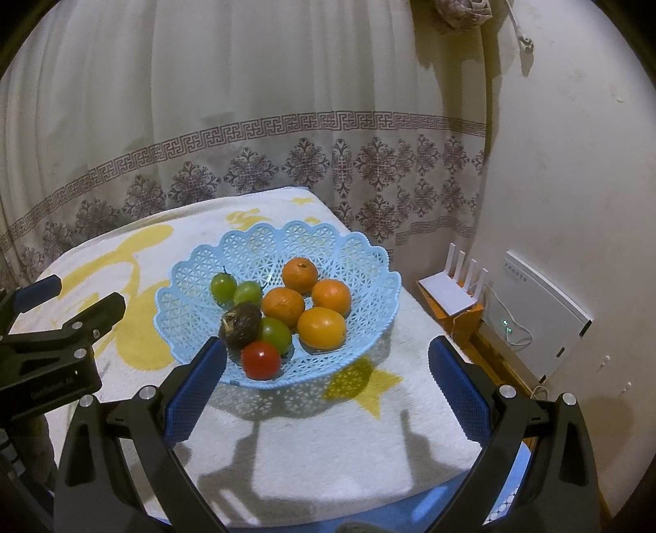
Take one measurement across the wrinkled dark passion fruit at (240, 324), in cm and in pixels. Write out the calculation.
Physical size ~ 3.0 cm
Endpoints: (228, 310), (255, 341)
Size in the image = sqrt((255 - 228)**2 + (341 - 310)**2) = 41 px
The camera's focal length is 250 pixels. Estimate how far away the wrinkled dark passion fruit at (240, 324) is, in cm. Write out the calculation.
Depth = focal length * physical size / size in the image = 250 * 3.0 / 41 = 18.3 cm
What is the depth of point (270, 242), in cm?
30.1
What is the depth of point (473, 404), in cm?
6.5
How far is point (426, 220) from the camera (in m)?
0.896
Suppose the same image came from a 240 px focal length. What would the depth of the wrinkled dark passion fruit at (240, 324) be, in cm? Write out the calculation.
Depth = focal length * physical size / size in the image = 240 * 3.0 / 41 = 17.6 cm
